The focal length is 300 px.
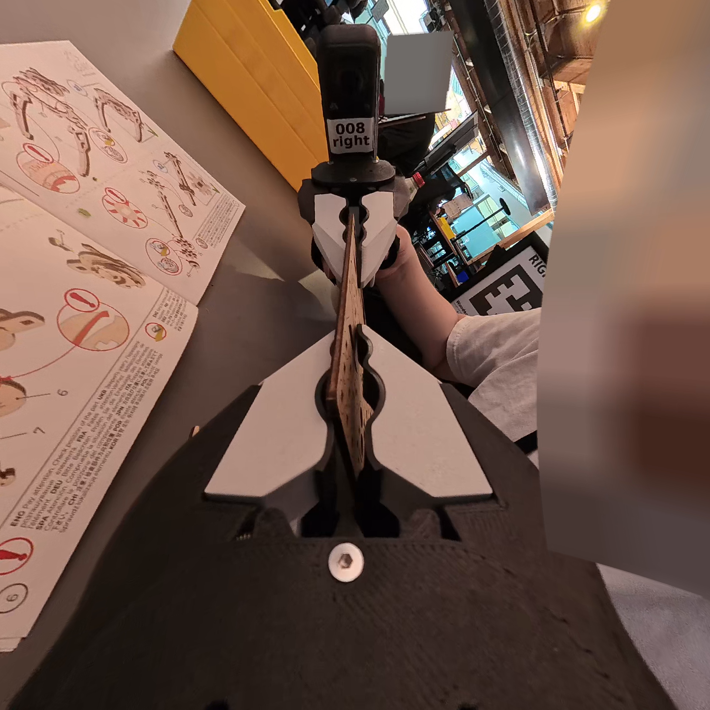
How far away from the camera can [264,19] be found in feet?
0.984

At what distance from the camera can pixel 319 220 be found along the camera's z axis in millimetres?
216

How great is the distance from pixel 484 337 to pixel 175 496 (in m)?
0.407

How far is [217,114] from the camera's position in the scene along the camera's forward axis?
0.338 m

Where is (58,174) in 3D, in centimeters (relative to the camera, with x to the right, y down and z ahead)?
(-14.9, -9.1, 15.0)

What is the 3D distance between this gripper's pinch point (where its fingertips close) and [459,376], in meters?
0.330

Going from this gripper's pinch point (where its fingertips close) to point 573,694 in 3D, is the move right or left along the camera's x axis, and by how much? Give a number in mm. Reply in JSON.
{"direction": "right", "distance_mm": 28}

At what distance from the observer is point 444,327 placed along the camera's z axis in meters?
0.439

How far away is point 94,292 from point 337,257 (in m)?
0.127

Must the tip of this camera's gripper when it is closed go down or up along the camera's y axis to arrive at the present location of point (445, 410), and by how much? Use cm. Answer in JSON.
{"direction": "down", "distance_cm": 3.0}

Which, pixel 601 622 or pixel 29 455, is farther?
pixel 29 455

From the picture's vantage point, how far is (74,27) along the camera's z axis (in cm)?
21.6

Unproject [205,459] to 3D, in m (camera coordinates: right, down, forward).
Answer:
(-0.036, 0.025, 0.072)

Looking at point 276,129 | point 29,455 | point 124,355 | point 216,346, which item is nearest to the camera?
point 29,455

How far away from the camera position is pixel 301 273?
1.040 feet

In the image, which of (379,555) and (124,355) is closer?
(379,555)

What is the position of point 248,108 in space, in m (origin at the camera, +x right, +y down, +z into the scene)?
(-0.126, -0.293, 0.354)

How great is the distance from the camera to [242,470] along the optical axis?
0.069m

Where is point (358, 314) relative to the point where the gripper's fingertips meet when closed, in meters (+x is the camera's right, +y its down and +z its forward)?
(0.003, -0.008, 0.011)

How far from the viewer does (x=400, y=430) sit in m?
0.079

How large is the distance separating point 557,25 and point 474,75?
113.4 centimetres

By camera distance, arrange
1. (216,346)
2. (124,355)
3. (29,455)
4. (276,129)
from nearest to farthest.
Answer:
1. (29,455)
2. (124,355)
3. (216,346)
4. (276,129)

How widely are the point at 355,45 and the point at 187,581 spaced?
289 mm

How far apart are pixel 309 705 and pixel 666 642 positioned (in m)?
0.282

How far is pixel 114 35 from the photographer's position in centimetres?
24.8

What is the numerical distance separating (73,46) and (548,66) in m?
6.500

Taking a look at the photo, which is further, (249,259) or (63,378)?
(249,259)
